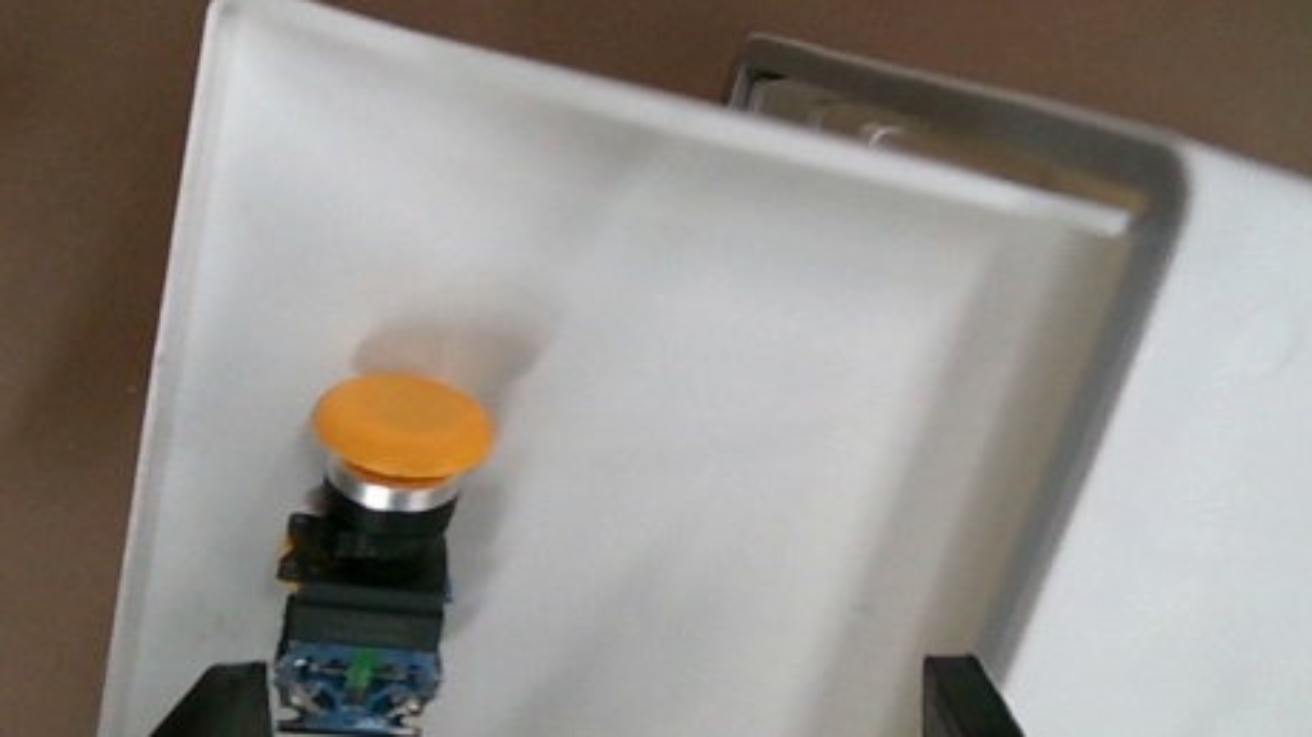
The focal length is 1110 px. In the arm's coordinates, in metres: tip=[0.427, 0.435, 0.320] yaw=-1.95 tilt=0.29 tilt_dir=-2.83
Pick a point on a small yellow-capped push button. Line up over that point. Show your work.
Small yellow-capped push button: pixel (407, 429)
Spot straight below the gripper: (533, 375)
Gap right in the image ≈ -0.029 m
Gap up in the image ≈ -0.002 m
Image right, in the arm's axes = (cos(yaw), sin(yaw)) = (cos(-1.95), sin(-1.95)) = (-0.370, -0.929)
Image up, in the arm's axes = (-sin(yaw), cos(yaw)) = (0.929, -0.370)
Move = gap right * image right + gap up * image up = -0.029 * (-0.370, -0.929) + (-0.002) * (0.929, -0.370) = (0.009, 0.028) m
New position = tip + move = (0.427, 0.435) + (0.009, 0.028) = (0.436, 0.463) m
Length of the move = sqrt(0.009^2 + 0.028^2) = 0.029 m
Lined up before the move (within 0.02 m)? 0.029 >= 0.02, so no
